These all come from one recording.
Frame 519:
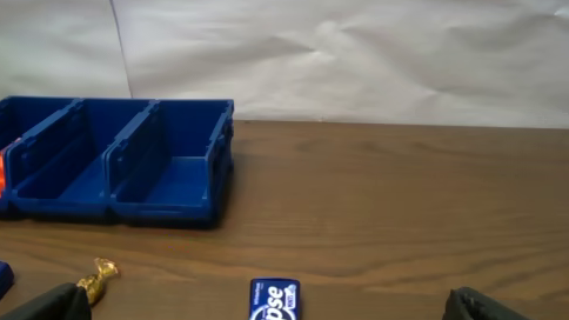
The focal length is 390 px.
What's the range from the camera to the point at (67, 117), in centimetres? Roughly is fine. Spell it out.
forty-four centimetres
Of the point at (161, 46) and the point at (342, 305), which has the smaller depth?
the point at (342, 305)
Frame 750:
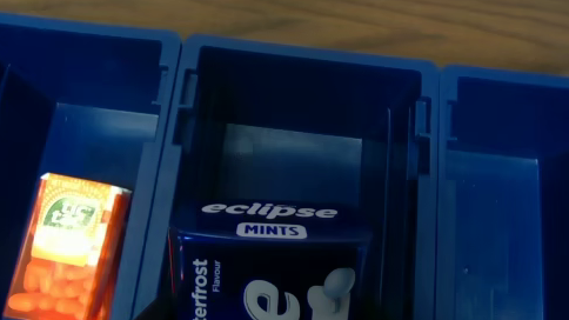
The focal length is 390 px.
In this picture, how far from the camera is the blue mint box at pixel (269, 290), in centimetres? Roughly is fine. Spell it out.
seven centimetres
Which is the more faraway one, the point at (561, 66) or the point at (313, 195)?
the point at (561, 66)
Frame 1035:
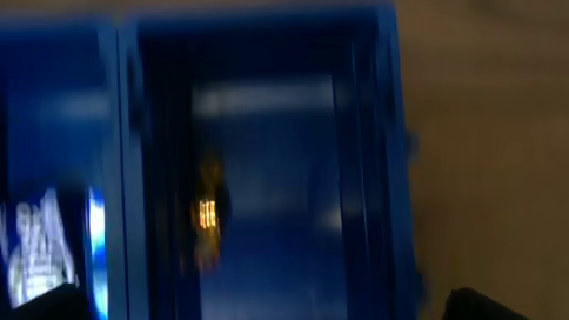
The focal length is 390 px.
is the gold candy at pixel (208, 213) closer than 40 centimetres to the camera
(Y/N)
Y
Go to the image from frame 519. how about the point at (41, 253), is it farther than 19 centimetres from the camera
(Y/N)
Y
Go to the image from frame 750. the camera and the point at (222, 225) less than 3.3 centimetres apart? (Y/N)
N
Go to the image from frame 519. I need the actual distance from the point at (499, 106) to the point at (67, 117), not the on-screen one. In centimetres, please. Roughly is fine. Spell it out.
sixty-one centimetres
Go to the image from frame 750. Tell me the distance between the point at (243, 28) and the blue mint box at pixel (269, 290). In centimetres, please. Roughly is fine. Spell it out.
twenty-one centimetres
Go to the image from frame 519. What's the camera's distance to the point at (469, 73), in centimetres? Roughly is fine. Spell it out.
fifty-eight centimetres
